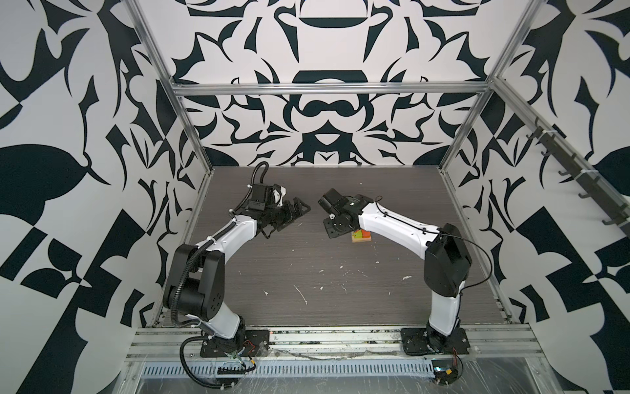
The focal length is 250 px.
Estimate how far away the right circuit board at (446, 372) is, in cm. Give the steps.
Physical size ≈ 6.9 cm
Edges: (433, 372), (458, 371)
Size in pixels = √((458 - 433)² + (372 - 371)²) = 25 px
Distance from the camera = focal length · physical size / size in pixels = 250 · 6.9 / 25 = 69.0 cm
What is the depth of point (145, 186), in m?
0.83
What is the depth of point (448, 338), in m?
0.63
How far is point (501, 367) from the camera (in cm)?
71.1
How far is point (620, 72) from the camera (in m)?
0.55
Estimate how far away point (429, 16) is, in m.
0.78
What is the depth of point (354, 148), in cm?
120.0
